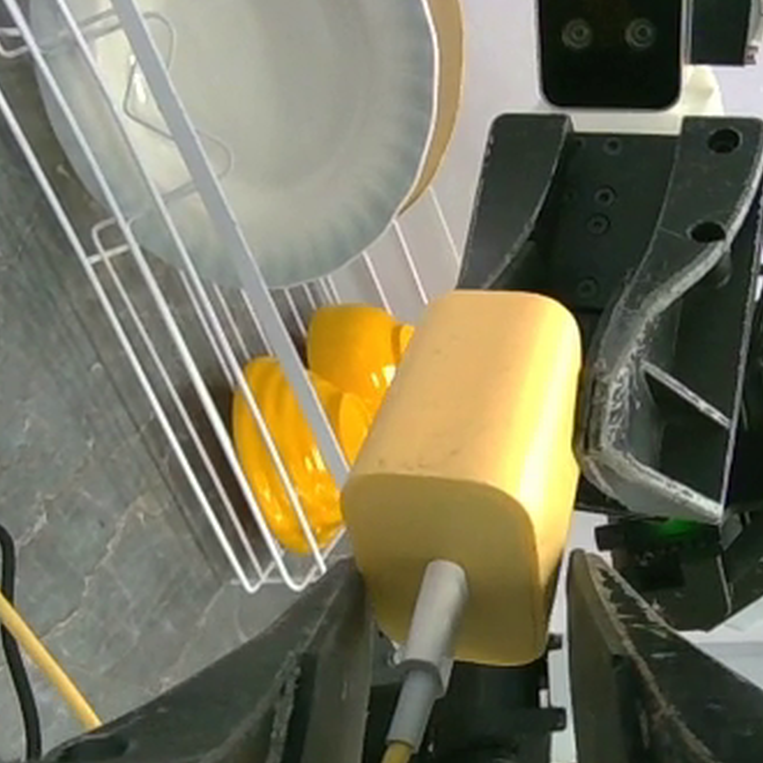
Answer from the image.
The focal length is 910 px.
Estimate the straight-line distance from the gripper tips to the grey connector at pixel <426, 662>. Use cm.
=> Approximately 3.4 cm.
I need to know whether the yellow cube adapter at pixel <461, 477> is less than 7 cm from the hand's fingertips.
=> Yep.
